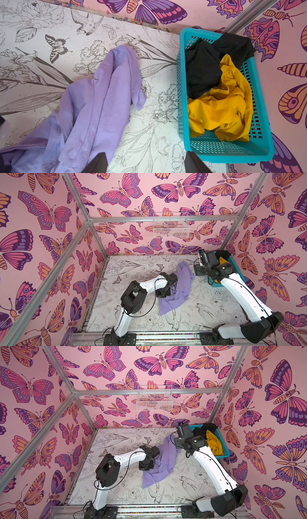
Please estimate the fingertips' distance from the yellow shirt at (222, 107).
A) 0.689 meters
B) 0.454 meters
C) 0.299 meters
C)
Report the depth value at the teal basket at (261, 101).
A) 0.351 meters
B) 0.176 meters
A)
What direction, left or right, puts the gripper in line with the teal basket at (261, 101)?
A) right
B) left
A)
